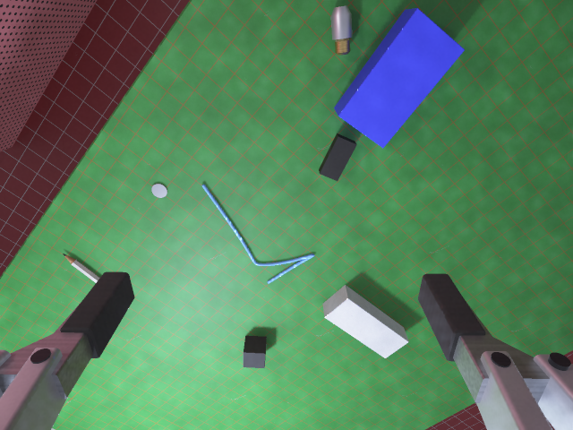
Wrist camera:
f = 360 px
Operator: What's the difference between how far the pencil located at 82,268 is and how far the block located at 337,157 is from the camera?
Options: 3 in | 7 in
Robot: 3 in
Operator: Is pixel 481,85 farther from the camera than the coin located at 159,190, or is it the other way around?
Options: the coin located at 159,190 | pixel 481,85
Robot: the coin located at 159,190
Operator: Camera-wise, pixel 254,376 or pixel 353,44, which is closer?
Options: pixel 254,376 | pixel 353,44
Robot: pixel 353,44
Operator: What's the as-the-crow-flies distance from the plug located at 341,29 to the pencil located at 82,268?
Options: 30 in | 9 in | 5 in | 17 in
Robot: 17 in
